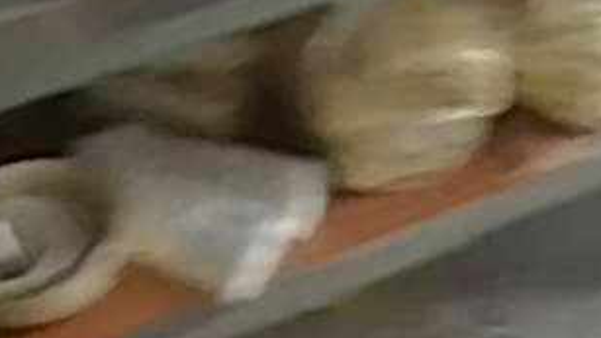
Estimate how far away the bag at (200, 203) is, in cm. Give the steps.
Edge pixels: (73, 152), (327, 203)
Physical size ~ 29.8 cm
Apparent size = sqrt((327 - 73)**2 + (203 - 152)**2) = 259 px
Focal length ~ 1420 px
Distance from the camera = focal length * physical size / apparent size = 1420 * 29.8 / 259 = 163.4 cm
